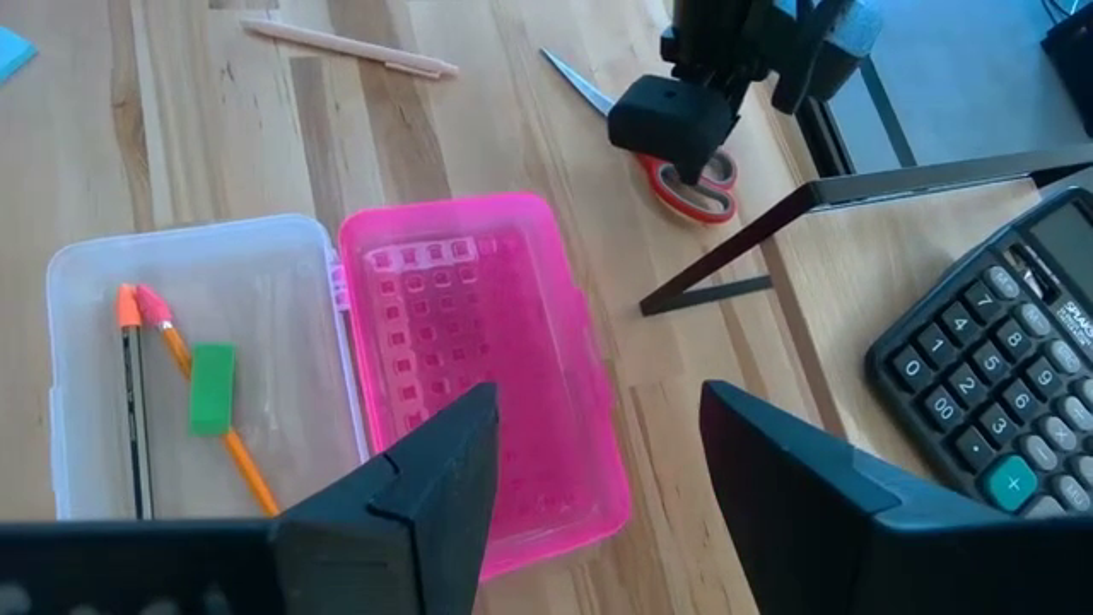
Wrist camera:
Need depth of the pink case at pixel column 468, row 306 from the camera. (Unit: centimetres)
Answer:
Depth: 35.9 cm.
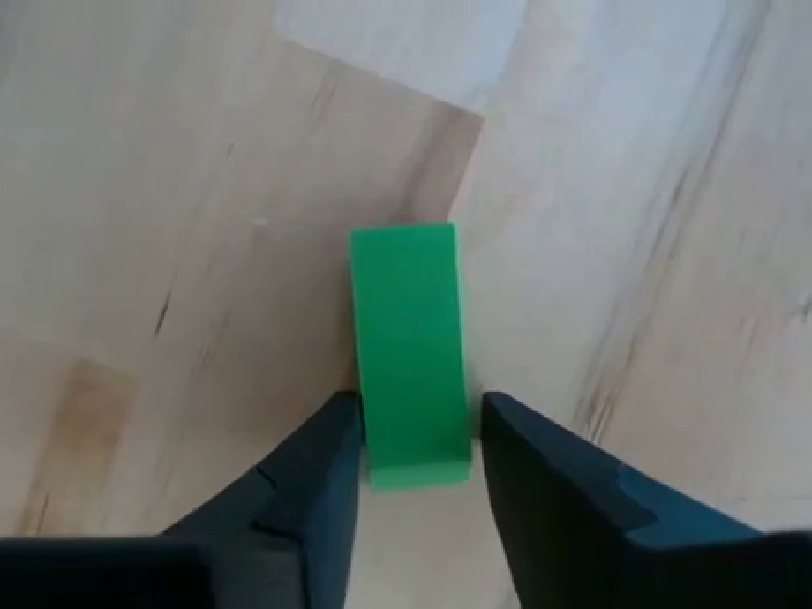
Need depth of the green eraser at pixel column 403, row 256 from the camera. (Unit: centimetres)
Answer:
Depth: 8.4 cm.
